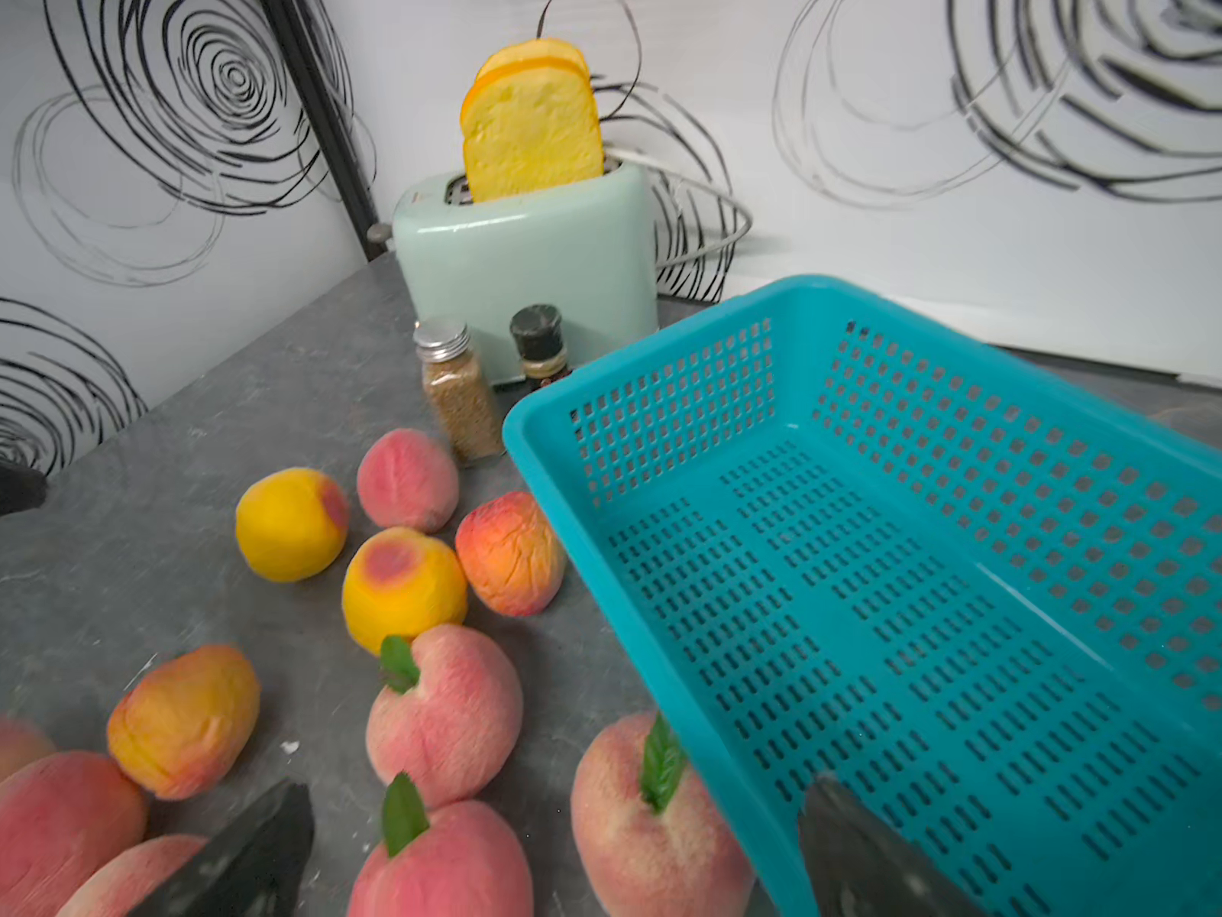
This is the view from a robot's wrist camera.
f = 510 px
**Question:** I'm trying to figure out if the toaster or the yellow peach seen at [182, 724] is closer to the camera. Which? Use a full sentence.
**Answer:** Measured from the camera, the closer of the toaster and the yellow peach seen at [182, 724] is the yellow peach.

**Question:** Quick check: width of the jar seen at [452, 377]? Use a full sentence.
**Answer:** The estimated width of the jar seen at [452, 377] is 4.7 centimeters.

**Question:** how long is the jar seen at [452, 377] actually, not in the image
Use a full sentence.
**Answer:** At full length, the jar seen at [452, 377] measures close to 11.6 centimeters.

**Question:** Estimate the real-world distance between the jar seen at [452, 377] and the yellow peach seen at [182, 724]. Use a full sentence.
**Answer:** Going straight from the jar seen at [452, 377] to the yellow peach seen at [182, 724] covers 25.7 centimeters.

**Question:** How far is the teal basket from me, looking through this camera? Use a full sentence.
**Answer:** Seen from the camera, the teal basket lies at a depth of 31.2 centimeters.

